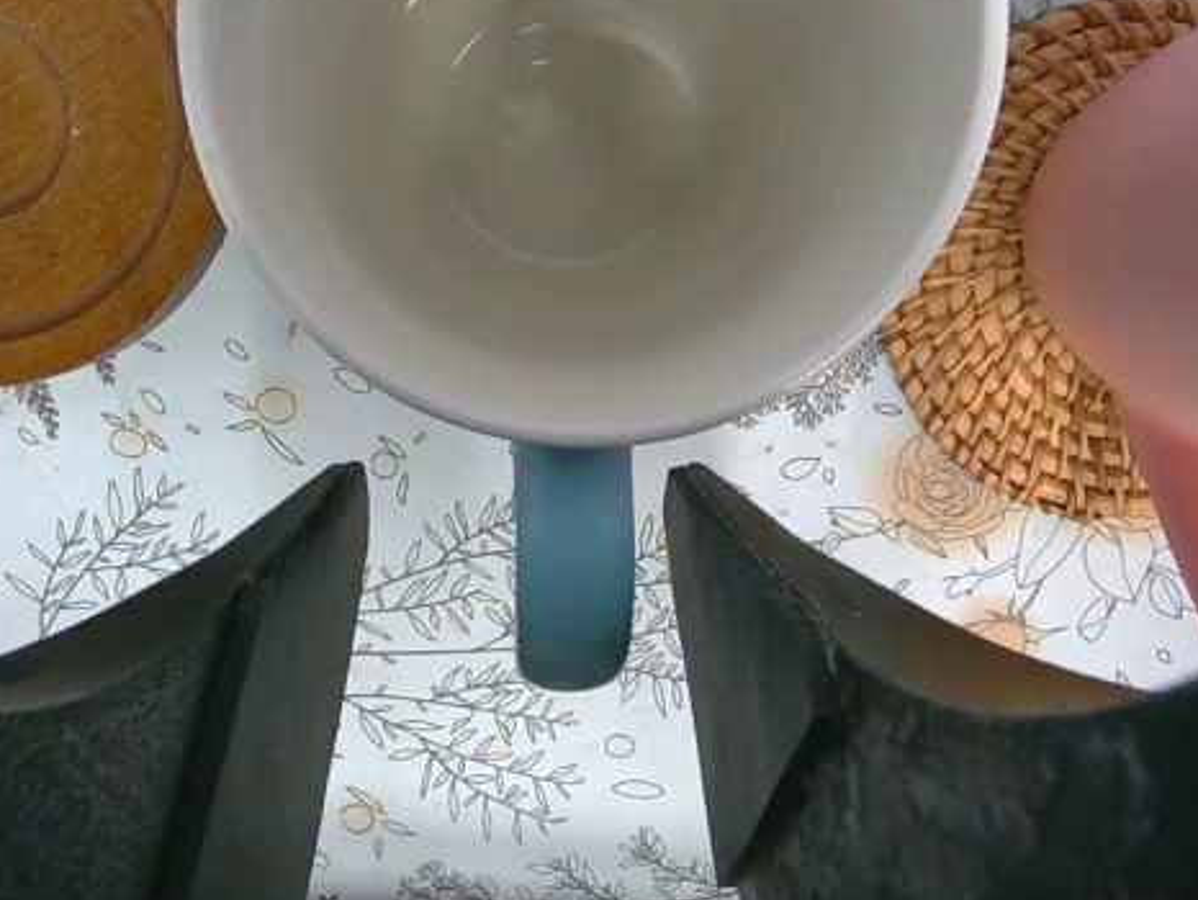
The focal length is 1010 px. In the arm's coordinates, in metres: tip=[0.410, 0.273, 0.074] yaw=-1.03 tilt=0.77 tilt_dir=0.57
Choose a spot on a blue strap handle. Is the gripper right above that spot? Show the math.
Blue strap handle: pixel (577, 561)
Spot straight below the gripper: (516, 489)
Error right in the image ≈ 0.008 m
Error up in the image ≈ 0.000 m
Image right, in the arm's axes = (cos(yaw), sin(yaw)) = (cos(-1.03), sin(-1.03)) = (0.515, -0.857)
Image up, in the arm's axes = (-sin(yaw), cos(yaw)) = (0.857, 0.515)
Move = error right × image right + error up × image up = 0.008 × (0.515, -0.857) + 0.000 × (0.857, 0.515) = (0.004, -0.007) m
New position = tip + move = (0.410, 0.273) + (0.004, -0.007) = (0.414, 0.266) m
Length of the move = √(0.004² + (-0.007)²) = 0.008 m
Lined up (within 0.02 m)? 0.008 < 0.02, so yes
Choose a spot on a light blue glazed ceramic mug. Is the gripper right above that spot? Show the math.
Light blue glazed ceramic mug: pixel (590, 70)
Spot straight below the gripper: (516, 489)
Error right in the image ≈ 0.012 m
Error up in the image ≈ 0.070 m
Image right, in the arm's axes = (cos(yaw), sin(yaw)) = (cos(-1.03), sin(-1.03)) = (0.515, -0.857)
Image up, in the arm's axes = (-sin(yaw), cos(yaw)) = (0.857, 0.515)
Move = error right × image right + error up × image up = 0.012 × (0.515, -0.857) + 0.070 × (0.857, 0.515) = (0.066, 0.026) m
New position = tip + move = (0.410, 0.273) + (0.066, 0.026) = (0.476, 0.299) m
Length of the move = √(0.066² + 0.026²) = 0.071 m
Lined up (within 0.02 m)? 0.071 ≥ 0.02, so no
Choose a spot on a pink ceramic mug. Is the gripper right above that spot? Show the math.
Pink ceramic mug: pixel (1181, 225)
Spot straight below the gripper: (516, 489)
Error right in the image ≈ 0.092 m
Error up in the image ≈ 0.038 m
Image right, in the arm's axes = (cos(yaw), sin(yaw)) = (cos(-1.03), sin(-1.03)) = (0.515, -0.857)
Image up, in the arm's axes = (-sin(yaw), cos(yaw)) = (0.857, 0.515)
Move = error right × image right + error up × image up = 0.092 × (0.515, -0.857) + 0.038 × (0.857, 0.515) = (0.080, -0.059) m
New position = tip + move = (0.410, 0.273) + (0.080, -0.059) = (0.490, 0.214) m
Length of the move = √(0.080² + (-0.059)²) = 0.099 m
Lined up (within 0.02 m)? 0.099 ≥ 0.02, so no
